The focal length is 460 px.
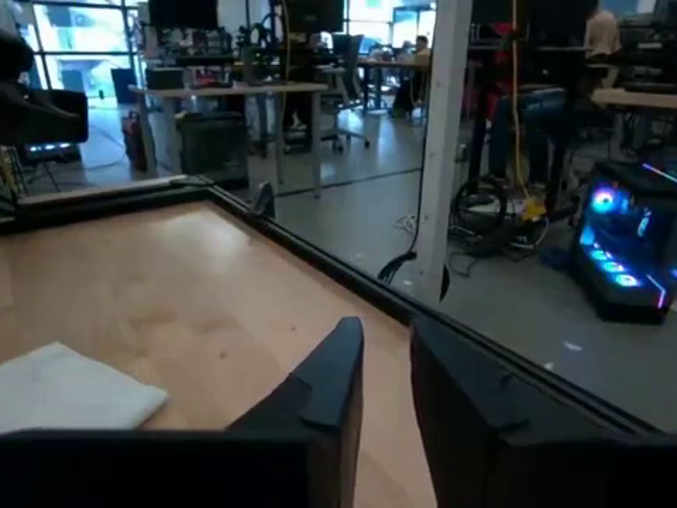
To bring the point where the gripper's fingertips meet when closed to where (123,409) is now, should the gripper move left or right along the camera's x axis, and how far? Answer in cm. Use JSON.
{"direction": "left", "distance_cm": 16.5}

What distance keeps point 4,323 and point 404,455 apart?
0.393 meters

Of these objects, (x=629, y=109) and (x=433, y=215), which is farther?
(x=629, y=109)

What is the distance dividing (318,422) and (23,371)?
0.404 m

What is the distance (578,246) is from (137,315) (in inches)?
90.80

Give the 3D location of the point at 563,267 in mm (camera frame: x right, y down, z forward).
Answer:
(1154, 69, 2313)

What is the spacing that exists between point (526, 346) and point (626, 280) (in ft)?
2.179

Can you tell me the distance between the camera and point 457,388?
0.070 m

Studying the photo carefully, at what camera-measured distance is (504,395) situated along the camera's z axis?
0.215ft

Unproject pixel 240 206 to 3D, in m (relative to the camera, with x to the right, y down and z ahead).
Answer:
(-0.154, -0.074, 0.715)

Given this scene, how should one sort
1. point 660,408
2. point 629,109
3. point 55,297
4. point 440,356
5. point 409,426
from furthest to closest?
point 629,109
point 660,408
point 55,297
point 409,426
point 440,356

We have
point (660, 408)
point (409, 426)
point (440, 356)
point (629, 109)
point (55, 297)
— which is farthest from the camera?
point (629, 109)

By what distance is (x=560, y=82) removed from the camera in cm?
232.9

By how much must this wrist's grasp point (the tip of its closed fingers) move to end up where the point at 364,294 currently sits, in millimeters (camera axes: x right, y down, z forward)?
(16, 24, 375)

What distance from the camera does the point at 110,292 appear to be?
0.492 meters

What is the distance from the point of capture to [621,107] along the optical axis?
2061 mm

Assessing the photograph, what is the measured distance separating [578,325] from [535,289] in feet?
0.975

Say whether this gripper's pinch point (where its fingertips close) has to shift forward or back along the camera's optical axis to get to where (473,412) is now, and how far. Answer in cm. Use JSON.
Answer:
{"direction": "back", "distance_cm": 4.4}

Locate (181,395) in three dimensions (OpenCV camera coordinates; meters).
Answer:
(-0.121, 0.109, 0.347)

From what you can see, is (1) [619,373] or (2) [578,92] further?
(2) [578,92]

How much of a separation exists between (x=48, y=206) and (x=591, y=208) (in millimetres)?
2254

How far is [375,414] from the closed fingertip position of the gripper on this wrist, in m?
0.245

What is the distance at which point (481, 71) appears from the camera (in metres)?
2.608

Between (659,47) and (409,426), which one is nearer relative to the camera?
(409,426)

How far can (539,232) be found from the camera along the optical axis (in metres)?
2.536

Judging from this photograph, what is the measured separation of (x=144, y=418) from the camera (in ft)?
1.045

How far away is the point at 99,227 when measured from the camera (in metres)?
0.660
